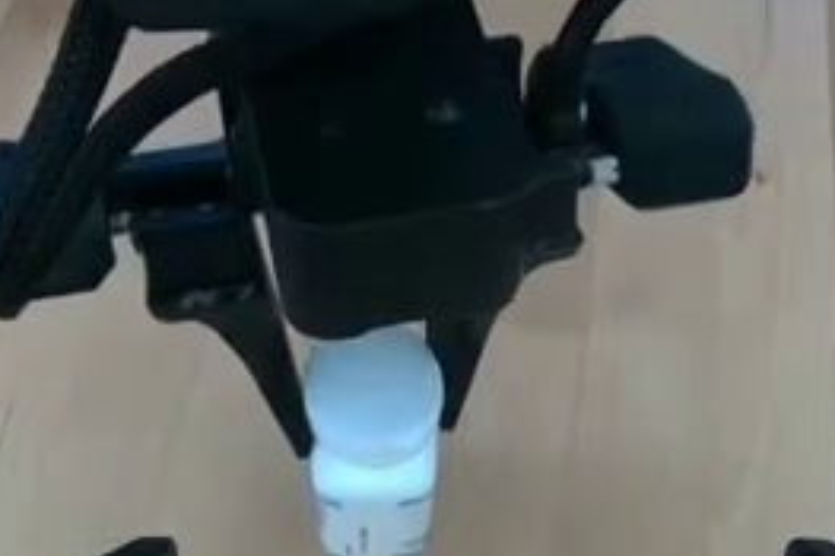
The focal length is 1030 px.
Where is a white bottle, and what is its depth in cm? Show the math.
Location: (376, 376)
Edges: (315, 446), (436, 446)
Apparent size = 436 - 315 = 121 px
True size ~ 3.4 cm
Distance = focal length * true size / apparent size = 1030 * 3.4 / 121 = 28.9 cm
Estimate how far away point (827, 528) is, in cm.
34.8
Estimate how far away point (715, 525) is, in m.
0.35
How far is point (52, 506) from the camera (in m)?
0.36
